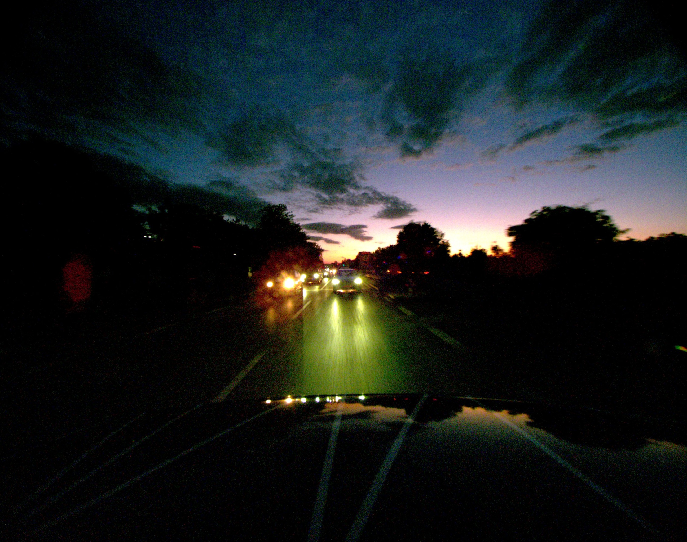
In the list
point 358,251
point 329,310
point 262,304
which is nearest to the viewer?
point 329,310

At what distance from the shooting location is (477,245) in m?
52.5

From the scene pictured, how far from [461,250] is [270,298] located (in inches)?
1124

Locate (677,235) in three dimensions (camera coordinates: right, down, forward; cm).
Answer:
(8136, -925, 5899)

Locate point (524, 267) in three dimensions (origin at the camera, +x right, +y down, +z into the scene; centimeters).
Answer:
(1903, -64, 2556)

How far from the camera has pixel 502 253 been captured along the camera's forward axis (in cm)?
3042

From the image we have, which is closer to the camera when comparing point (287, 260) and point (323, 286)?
point (323, 286)

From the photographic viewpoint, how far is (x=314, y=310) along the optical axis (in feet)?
30.9

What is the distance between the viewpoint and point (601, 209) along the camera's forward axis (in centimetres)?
3398

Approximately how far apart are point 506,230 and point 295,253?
4279 cm

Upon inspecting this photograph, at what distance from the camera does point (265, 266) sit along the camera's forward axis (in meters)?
39.3

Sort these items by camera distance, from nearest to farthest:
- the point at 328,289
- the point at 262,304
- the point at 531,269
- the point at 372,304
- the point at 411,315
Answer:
the point at 411,315 → the point at 372,304 → the point at 262,304 → the point at 328,289 → the point at 531,269

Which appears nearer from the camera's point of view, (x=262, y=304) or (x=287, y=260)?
(x=262, y=304)

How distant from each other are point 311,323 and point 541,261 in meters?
25.4

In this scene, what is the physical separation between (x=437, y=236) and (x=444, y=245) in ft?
9.18

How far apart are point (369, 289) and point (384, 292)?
2.72 metres

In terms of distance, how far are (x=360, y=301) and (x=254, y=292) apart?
32.3 feet

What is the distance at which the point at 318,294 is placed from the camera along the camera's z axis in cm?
1490

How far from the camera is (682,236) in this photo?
2309 inches

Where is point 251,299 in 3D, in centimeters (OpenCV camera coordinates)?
(-539, 151, 1394)

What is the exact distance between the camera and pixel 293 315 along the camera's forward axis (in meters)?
8.69

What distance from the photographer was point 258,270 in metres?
42.7
